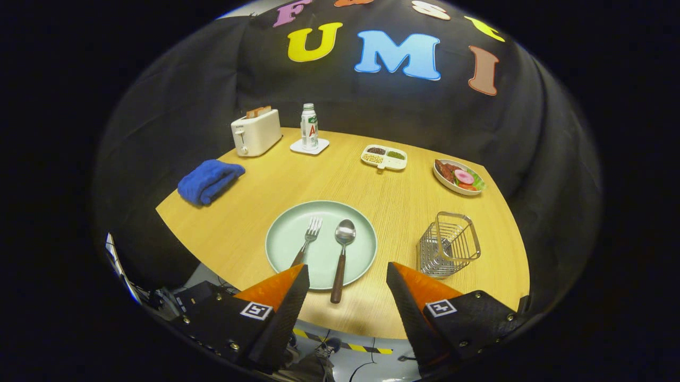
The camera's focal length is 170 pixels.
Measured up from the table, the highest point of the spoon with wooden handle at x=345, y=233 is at 3.8 cm.
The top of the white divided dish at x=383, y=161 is 1.7 cm above the table.
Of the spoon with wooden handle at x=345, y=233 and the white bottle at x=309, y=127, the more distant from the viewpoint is the white bottle.
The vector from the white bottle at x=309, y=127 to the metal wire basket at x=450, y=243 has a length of 59.5 cm.
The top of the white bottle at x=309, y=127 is 19.4 cm above the table.
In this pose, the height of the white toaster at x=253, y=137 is 16.6 cm.
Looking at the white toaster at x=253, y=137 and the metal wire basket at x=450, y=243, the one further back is the white toaster.
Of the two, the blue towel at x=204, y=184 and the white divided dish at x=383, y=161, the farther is the white divided dish.
